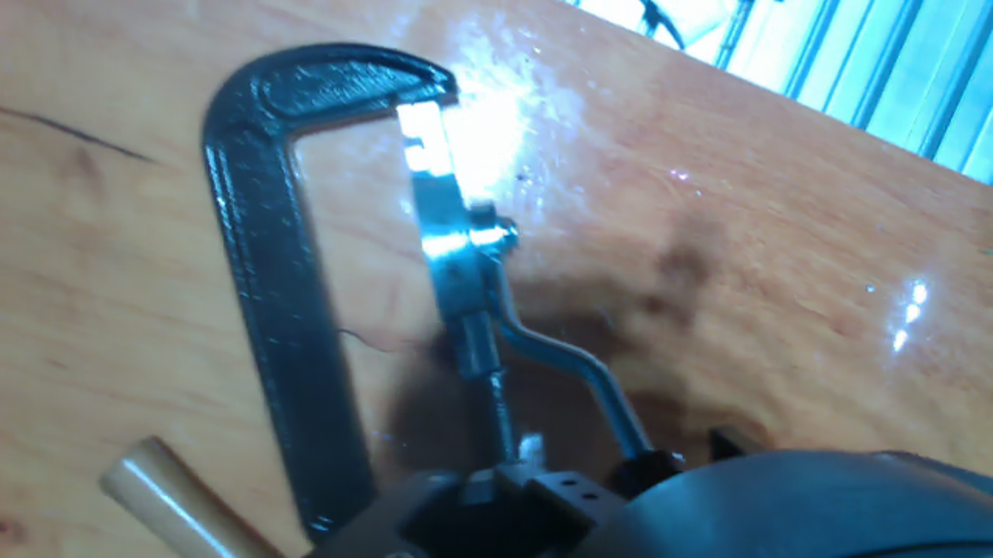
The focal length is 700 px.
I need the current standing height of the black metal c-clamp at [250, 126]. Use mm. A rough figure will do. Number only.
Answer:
117
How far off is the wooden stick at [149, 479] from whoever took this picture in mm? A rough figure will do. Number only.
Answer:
382
